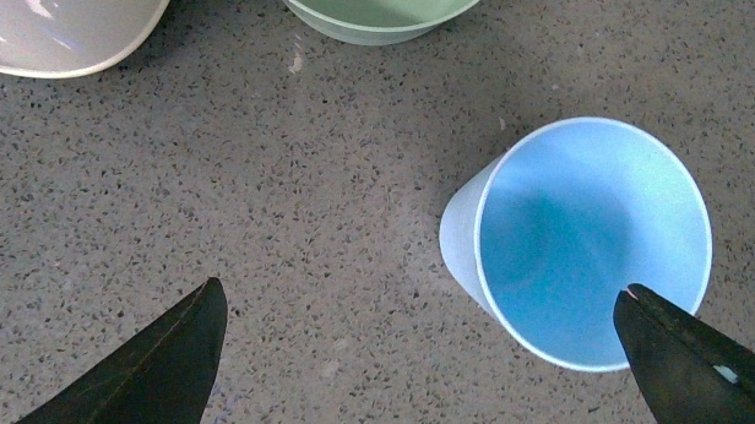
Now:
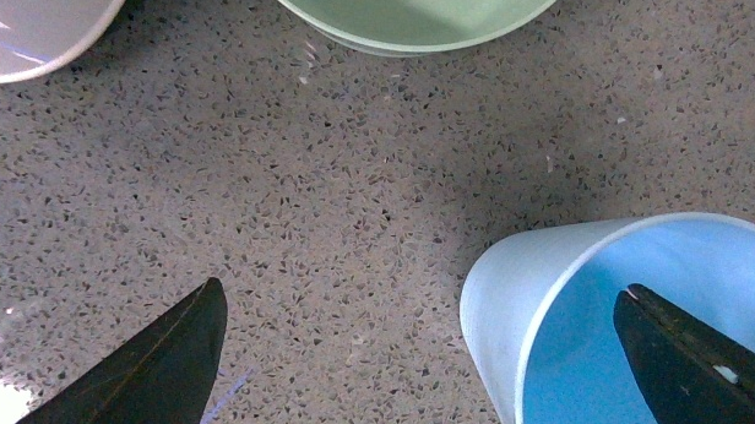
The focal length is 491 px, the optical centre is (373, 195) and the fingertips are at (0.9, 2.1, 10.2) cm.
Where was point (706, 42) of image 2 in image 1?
[615, 24]
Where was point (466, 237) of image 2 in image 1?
[440, 184]
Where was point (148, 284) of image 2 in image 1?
[188, 236]
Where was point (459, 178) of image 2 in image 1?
[431, 138]
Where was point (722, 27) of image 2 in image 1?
[626, 12]
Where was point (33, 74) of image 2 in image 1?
[92, 70]
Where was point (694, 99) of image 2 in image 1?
[610, 68]
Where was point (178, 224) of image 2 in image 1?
[209, 186]
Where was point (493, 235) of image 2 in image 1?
[462, 181]
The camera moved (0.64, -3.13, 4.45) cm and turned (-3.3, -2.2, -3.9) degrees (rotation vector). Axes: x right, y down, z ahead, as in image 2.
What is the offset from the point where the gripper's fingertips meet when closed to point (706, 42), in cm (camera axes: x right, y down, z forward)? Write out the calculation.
Same point in image 1: (615, 24)
Lens distortion: small
Corrected for the turn = (615, 24) rotated by (3.3, 2.2, 3.9) degrees = (657, 6)
Parallax in x = 657 - 706 = -49 px
Pixels from centre = 657 - 373 = 284 px
Depth = (focal length × move right - pixels from centre × move ahead) / parallax = (491 × 0.64 - 284 × 4.45) / (-49) = (314.24 - 1263.8) / (-49) = -949.56 / (-49) = 19.4 cm
Right of the camera ≈ 13.4 cm
Down from the camera ≈ -6.1 cm
From the fingertips = (right, down, depth) - fingertips = (13.4, -6.1, 19.4) - (0.9, 2.1, 10.2) = (12.5, -8.2, 9.2) cm
Between the fingers? no
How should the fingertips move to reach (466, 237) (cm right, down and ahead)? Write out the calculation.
Same point in image 1: (440, 184)
Lens distortion: small
Corrected for the turn = (440, 184) rotated by (3.3, 2.2, 3.9) degrees = (461, 161)
Parallax in y = 161 - 237 = -76 px
Pixels from centre = 161 - 195 = -34 px
Depth = (focal length × move down - pixels from centre × move ahead) / parallax = (491 × (-3.13) - (-34) × 4.45) / (-76) = (-1536.83 - (-151.3)) / (-76) = -1385.53 / (-76) = 18.2 cm
Right of the camera = (x - centre x) × depth / focal length = (466 - 373) × 18.2 / 491 = 3.4 cm
Down from the camera = (y - centre y) × depth / focal length = (237 - 195) × 18.2 / 491 = 1.6 cm
From the fingertips = (right, down, depth) - fingertips = (3.4, 1.6, 18.2) - (0.9, 2.1, 10.2) = (2.5, -0.5, 8.0) cm
Between the fingers? no
